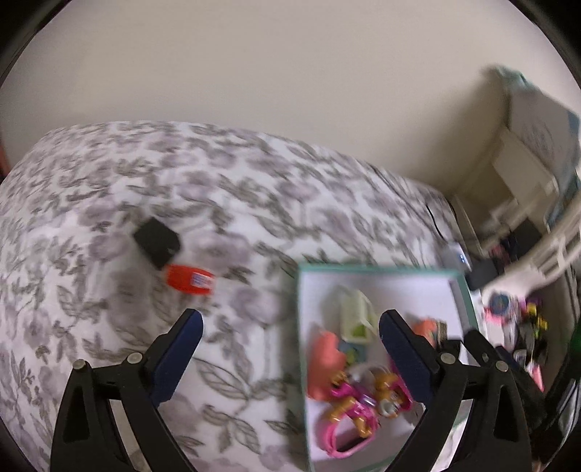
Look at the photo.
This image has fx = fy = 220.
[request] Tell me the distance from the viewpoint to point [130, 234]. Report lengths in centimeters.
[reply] I'd estimate 23.5cm.
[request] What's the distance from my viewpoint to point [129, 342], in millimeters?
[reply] Somewhere near 171mm.
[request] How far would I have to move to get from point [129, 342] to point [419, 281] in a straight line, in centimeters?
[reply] My estimate is 38.7cm.
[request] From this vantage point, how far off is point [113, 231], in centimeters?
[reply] 23.0cm.
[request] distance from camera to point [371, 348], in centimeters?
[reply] Maybe 22.8cm.
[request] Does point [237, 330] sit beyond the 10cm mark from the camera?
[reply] yes
